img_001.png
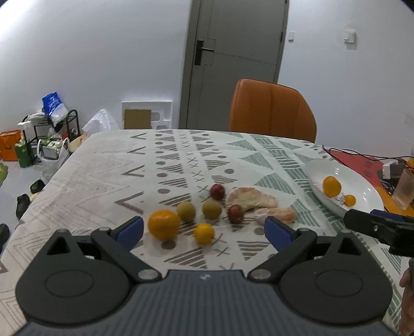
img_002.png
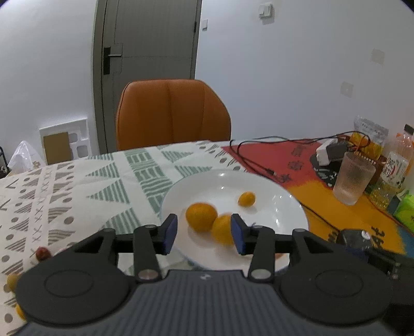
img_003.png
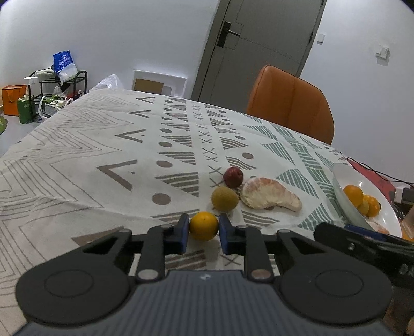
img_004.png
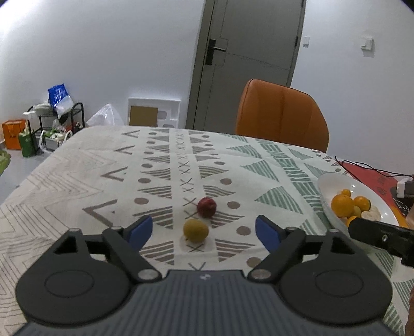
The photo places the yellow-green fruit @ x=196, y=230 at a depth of 20 cm.
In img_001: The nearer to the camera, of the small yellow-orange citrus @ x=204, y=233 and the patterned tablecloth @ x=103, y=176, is the small yellow-orange citrus.
